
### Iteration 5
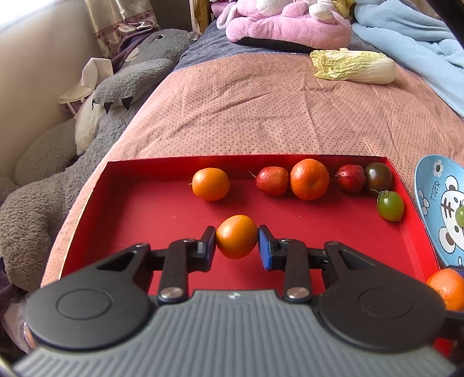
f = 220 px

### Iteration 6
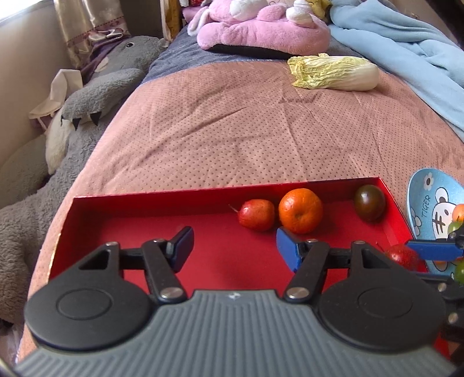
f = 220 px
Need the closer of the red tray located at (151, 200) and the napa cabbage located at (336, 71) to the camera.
red tray
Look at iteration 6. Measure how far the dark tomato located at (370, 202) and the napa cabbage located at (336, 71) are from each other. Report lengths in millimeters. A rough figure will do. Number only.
304
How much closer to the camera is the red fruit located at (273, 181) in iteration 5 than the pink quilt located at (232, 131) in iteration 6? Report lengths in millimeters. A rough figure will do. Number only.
88
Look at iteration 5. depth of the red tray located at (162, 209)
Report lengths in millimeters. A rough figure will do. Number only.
212
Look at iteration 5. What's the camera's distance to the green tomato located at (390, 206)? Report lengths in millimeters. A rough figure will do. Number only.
177
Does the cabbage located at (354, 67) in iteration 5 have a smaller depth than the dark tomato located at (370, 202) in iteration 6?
no
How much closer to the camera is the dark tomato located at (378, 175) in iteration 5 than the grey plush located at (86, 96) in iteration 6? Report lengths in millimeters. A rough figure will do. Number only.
356
